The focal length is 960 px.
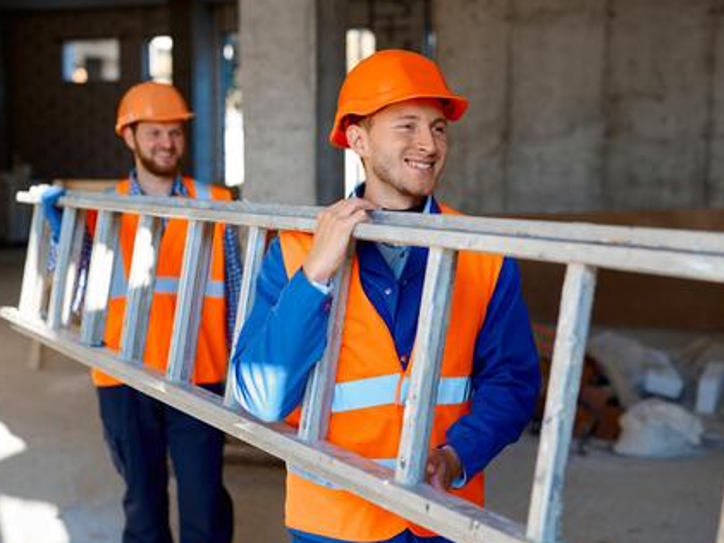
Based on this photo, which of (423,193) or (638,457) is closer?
(423,193)

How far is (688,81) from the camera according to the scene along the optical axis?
32.3ft

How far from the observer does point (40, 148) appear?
24.2 metres

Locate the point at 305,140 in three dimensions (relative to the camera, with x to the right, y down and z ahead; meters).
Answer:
(-0.45, -1.03, 7.54)

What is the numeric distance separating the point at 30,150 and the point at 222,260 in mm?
22100

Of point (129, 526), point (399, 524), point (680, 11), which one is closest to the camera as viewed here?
point (399, 524)

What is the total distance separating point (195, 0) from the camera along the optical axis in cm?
2102

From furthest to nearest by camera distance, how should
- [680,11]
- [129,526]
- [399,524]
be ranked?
1. [680,11]
2. [129,526]
3. [399,524]

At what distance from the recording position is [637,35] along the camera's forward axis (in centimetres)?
983

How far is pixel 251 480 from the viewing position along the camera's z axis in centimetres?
567

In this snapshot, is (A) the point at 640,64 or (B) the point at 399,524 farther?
(A) the point at 640,64

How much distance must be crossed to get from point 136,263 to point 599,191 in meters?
7.82

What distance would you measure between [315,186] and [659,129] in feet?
14.0

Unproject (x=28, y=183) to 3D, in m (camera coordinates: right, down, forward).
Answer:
(-5.96, -1.58, 17.10)

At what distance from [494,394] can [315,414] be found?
0.45 m

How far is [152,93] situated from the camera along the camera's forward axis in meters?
4.03

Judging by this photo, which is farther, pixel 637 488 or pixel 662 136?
pixel 662 136

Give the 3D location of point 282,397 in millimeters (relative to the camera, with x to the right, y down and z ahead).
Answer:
(-184, 294, 2227)

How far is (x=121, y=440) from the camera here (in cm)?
387

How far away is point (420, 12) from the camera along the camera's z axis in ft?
66.6

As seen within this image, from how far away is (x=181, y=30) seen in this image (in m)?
20.9

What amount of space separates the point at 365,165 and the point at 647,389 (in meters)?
5.30

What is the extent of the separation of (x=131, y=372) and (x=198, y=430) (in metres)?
0.95
